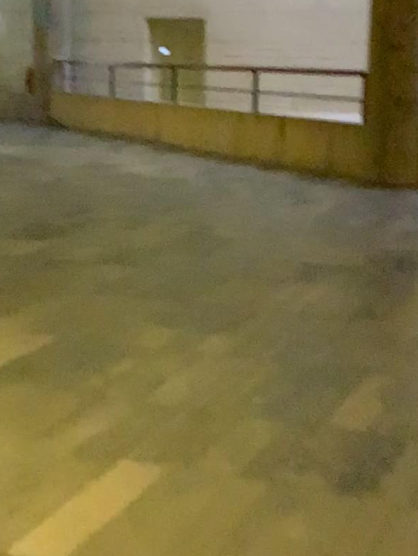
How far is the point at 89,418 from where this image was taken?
3213 mm

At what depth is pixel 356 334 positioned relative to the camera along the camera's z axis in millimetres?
4146

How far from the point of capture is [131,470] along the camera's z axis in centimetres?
283

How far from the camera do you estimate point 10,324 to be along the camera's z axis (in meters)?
4.26

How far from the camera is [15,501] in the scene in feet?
8.58

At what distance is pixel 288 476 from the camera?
2822 mm

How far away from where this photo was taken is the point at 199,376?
363 centimetres

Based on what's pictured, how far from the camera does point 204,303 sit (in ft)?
15.1
